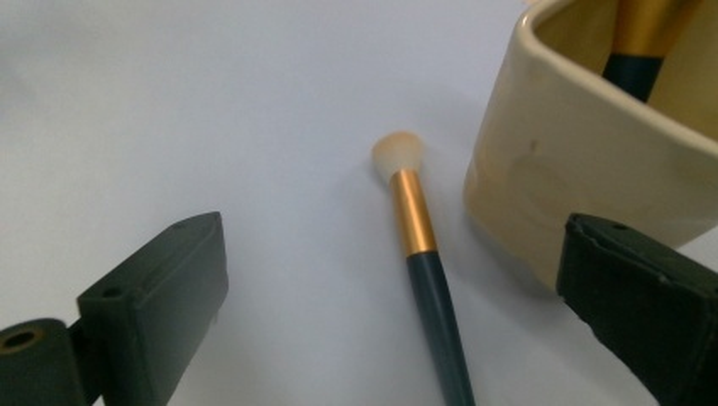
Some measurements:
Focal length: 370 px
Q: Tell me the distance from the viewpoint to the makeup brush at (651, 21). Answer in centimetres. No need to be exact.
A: approx. 12 cm
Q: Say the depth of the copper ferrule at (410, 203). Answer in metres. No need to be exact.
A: approx. 0.19 m
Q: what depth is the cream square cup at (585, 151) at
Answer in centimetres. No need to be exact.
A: approx. 11 cm
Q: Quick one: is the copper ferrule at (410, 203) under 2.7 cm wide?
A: yes
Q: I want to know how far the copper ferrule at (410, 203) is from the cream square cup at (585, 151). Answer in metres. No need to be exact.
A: approx. 0.09 m
